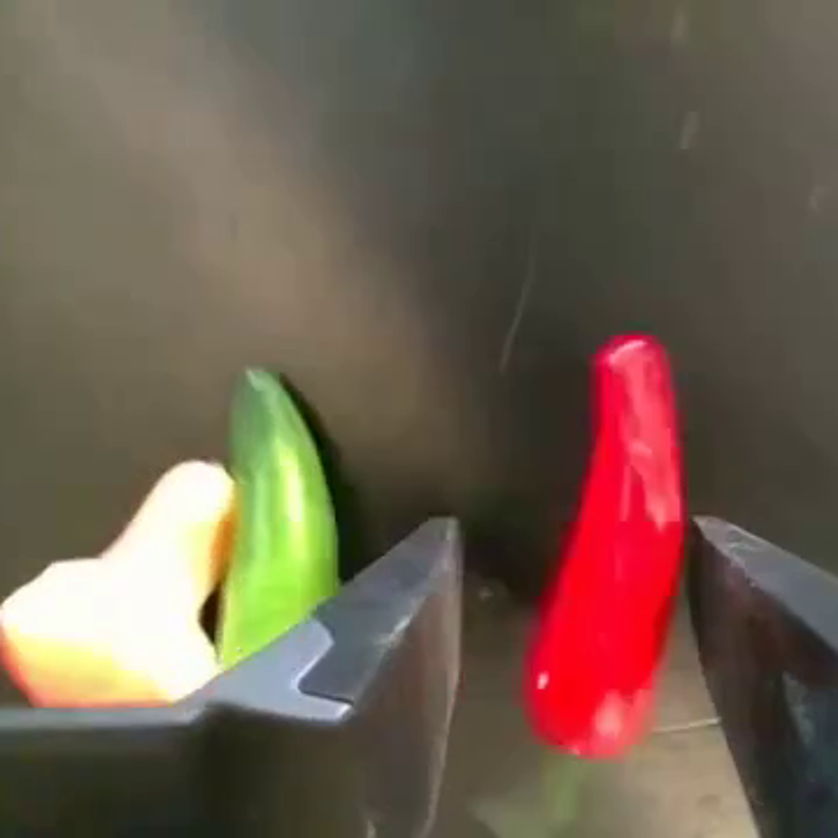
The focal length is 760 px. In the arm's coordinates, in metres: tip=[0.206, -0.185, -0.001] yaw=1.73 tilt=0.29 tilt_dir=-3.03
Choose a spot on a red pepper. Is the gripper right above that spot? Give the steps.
Red pepper: pixel (618, 536)
Spot straight below the gripper: (594, 550)
Error right in the picture ≈ 0.003 m
Error up in the picture ≈ 0.004 m
Picture right, in the arm's axes = (cos(yaw), sin(yaw)) = (cos(1.73), sin(1.73)) = (-0.159, 0.987)
Picture up, in the arm's axes = (-sin(yaw), cos(yaw)) = (-0.987, -0.159)
Move = error right · picture right + error up · picture up = 0.003 · (-0.159, 0.987) + 0.004 · (-0.987, -0.159) = (-0.004, 0.002) m
New position = tip + move = (0.206, -0.185) + (-0.004, 0.002) = (0.202, -0.183) m
Length of the move = √((-0.004)² + 0.002²) = 0.004 m
Lined up (within 0.02 m)? 0.004 < 0.02, so yes
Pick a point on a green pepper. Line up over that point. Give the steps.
Green pepper: pixel (275, 524)
Spot straight below the gripper: (594, 550)
Error right in the picture ≈ -0.045 m
Error up in the picture ≈ 0.004 m
Picture right, in the arm's axes = (cos(yaw), sin(yaw)) = (cos(1.73), sin(1.73)) = (-0.159, 0.987)
Picture up, in the arm's axes = (-sin(yaw), cos(yaw)) = (-0.987, -0.159)
Move = error right · picture right + error up · picture up = -0.045 · (-0.159, 0.987) + 0.004 · (-0.987, -0.159) = (0.003, -0.045) m
New position = tip + move = (0.206, -0.185) + (0.003, -0.045) = (0.209, -0.230) m
Length of the move = √(0.003² + (-0.045)²) = 0.045 m
Lined up to begin with (within 0.02 m)? 0.045 ≥ 0.02, so no
